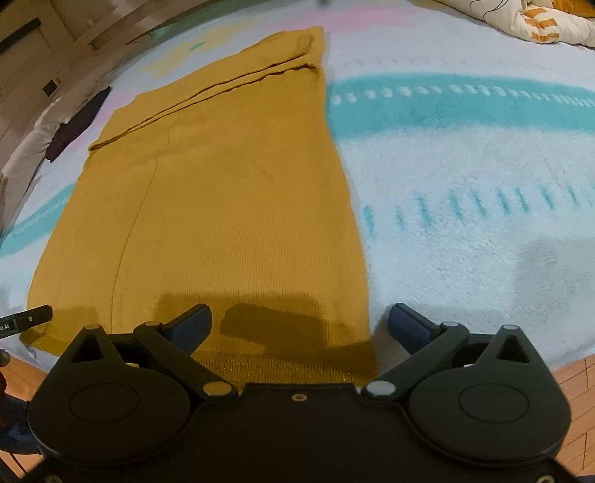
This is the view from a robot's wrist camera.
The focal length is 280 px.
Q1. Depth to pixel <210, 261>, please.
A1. 16.4 cm

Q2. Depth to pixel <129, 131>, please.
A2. 32.2 cm

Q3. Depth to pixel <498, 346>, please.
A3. 6.7 cm

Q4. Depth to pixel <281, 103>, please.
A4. 23.4 cm

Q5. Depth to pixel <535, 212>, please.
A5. 12.6 cm

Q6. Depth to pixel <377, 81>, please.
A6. 22.2 cm

